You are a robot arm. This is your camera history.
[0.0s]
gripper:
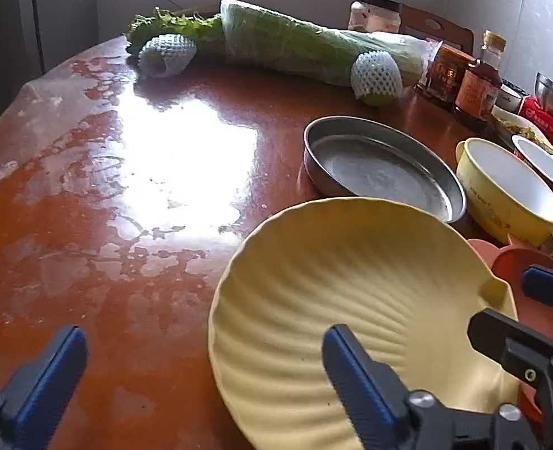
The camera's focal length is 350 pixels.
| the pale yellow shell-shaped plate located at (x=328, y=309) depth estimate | 16 cm |
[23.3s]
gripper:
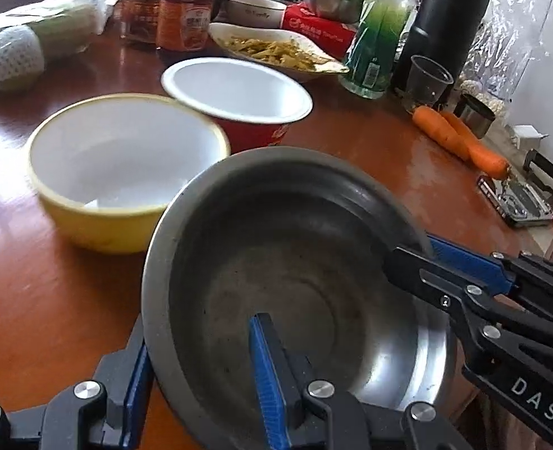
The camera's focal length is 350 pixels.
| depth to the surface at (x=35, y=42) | 24 cm |
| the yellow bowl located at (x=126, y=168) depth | 21 cm |
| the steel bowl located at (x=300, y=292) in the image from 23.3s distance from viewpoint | 17 cm |
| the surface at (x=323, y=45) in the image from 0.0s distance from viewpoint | 38 cm |
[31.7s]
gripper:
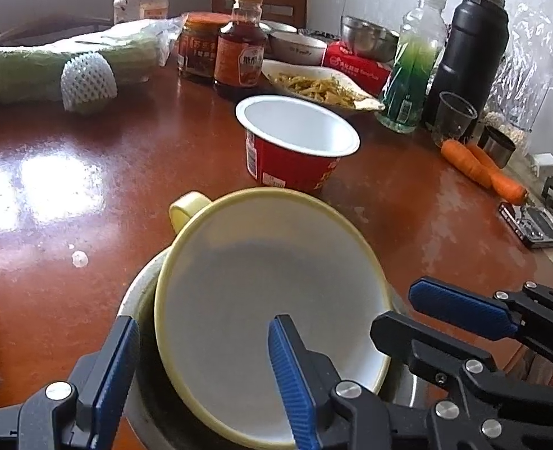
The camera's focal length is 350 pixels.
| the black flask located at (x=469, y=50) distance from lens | 44 cm |
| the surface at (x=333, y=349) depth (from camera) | 16 cm |
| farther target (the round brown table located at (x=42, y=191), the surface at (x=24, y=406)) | The round brown table located at (x=42, y=191) |
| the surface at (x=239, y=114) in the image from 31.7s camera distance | 28 cm |
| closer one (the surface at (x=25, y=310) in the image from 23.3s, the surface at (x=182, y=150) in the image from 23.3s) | The surface at (x=25, y=310) in the image from 23.3s |
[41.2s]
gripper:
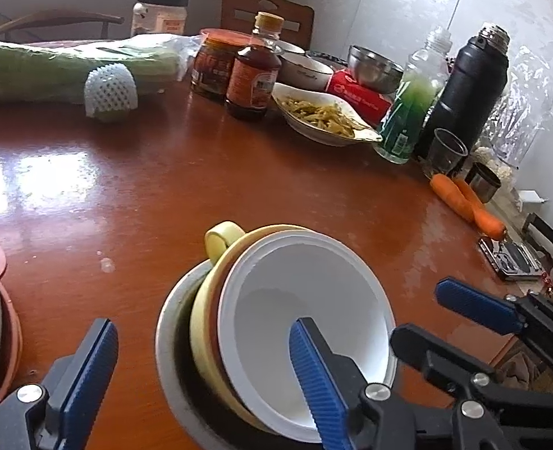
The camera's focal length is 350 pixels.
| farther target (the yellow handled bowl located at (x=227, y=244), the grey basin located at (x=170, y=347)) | The yellow handled bowl |
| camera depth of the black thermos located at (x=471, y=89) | 49 cm |
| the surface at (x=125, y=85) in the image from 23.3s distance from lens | 31 cm |
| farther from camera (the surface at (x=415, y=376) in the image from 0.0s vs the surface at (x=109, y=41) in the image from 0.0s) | The surface at (x=109, y=41) in the image from 0.0s |
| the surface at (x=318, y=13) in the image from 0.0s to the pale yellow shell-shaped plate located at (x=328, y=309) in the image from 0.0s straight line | 144 cm |
